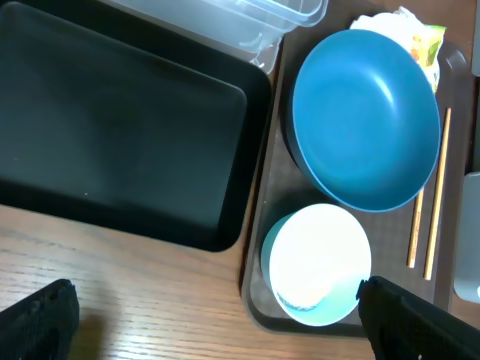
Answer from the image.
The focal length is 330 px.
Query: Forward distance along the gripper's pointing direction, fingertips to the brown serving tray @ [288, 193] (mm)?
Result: Depth-wise, along the approach, the brown serving tray @ [288, 193] lies in front of the fingers by 252 millimeters.
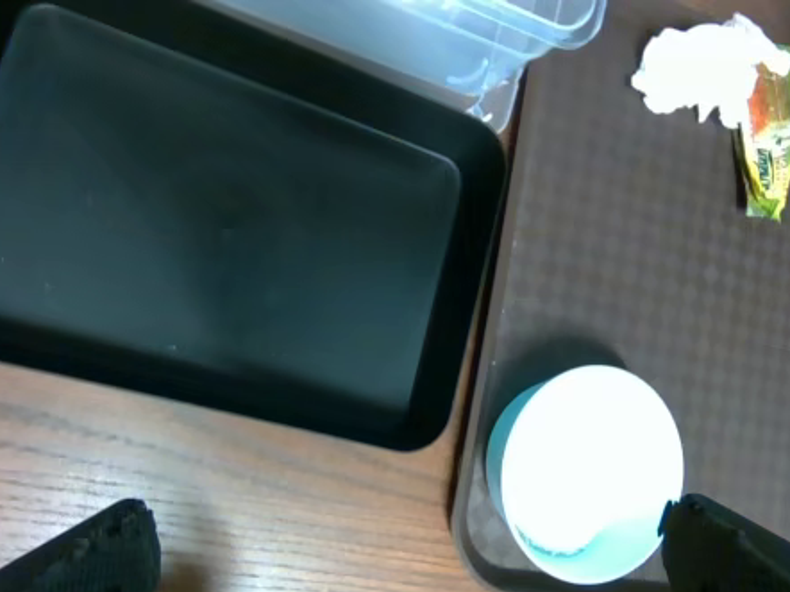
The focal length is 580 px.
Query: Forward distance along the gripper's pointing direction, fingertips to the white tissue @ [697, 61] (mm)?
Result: Depth-wise, along the approach, the white tissue @ [697, 61] lies in front of the fingers by 359 millimeters.
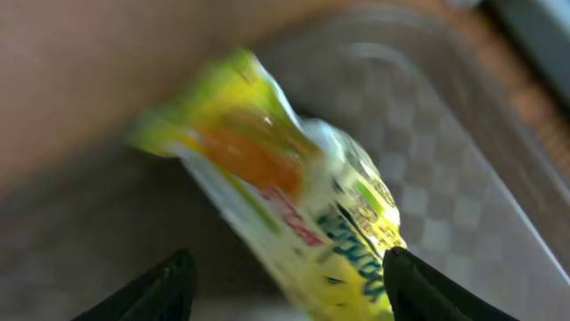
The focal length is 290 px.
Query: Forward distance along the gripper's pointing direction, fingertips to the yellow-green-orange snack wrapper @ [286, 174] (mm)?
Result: Depth-wise, along the approach, the yellow-green-orange snack wrapper @ [286, 174] lies in front of the fingers by 18 millimeters.
